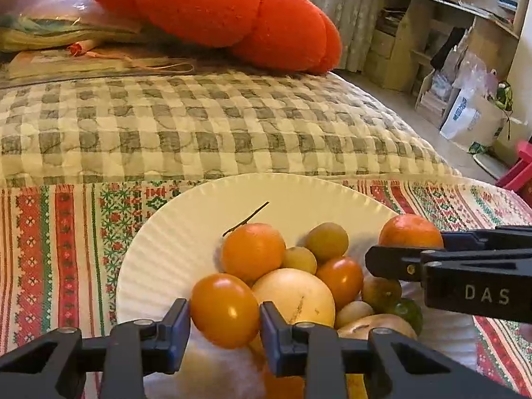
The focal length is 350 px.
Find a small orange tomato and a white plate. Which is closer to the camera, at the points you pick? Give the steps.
Small orange tomato: pixel (223, 303), depth ≈ 14.1 cm
White plate: pixel (173, 250), depth ≈ 20.3 cm
Compare the depths: 14.1 < 20.3
Closer to the camera: small orange tomato
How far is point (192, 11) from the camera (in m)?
0.297
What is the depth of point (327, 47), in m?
0.404
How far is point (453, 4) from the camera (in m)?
1.280
